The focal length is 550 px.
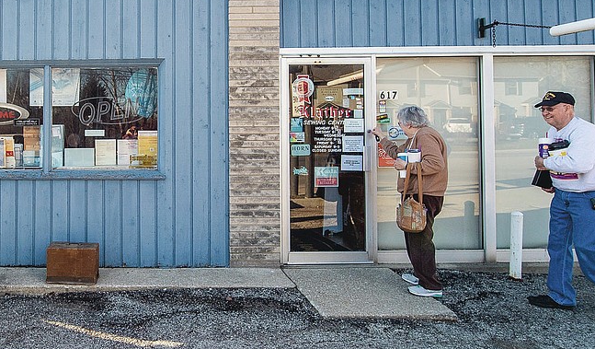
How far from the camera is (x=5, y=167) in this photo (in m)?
6.24

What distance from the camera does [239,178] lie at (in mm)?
6337

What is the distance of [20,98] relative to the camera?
6.26 meters

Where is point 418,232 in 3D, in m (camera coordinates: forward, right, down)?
(5.43, 1.16, 0.56)

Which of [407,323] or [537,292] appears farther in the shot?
[537,292]

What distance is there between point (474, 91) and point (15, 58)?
5482 millimetres

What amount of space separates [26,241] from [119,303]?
6.01ft

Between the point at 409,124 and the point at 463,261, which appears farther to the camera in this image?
the point at 463,261

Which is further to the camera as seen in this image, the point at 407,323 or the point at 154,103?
the point at 154,103

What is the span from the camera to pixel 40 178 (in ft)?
20.0

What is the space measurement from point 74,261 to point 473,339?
379cm

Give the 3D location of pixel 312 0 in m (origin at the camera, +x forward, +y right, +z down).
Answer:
(6.58, 0.17, -2.07)

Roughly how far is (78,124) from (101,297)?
2211 mm

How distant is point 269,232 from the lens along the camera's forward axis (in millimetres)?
6390

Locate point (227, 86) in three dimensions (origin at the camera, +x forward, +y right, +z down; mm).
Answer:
(6368, -819, -1029)

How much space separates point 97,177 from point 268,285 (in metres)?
2.33

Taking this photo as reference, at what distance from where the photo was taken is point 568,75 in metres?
7.02

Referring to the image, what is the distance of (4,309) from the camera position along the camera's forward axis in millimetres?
4797

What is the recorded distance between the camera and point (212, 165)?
6.34 meters

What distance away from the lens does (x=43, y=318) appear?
15.2ft

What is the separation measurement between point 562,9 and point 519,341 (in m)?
4.38
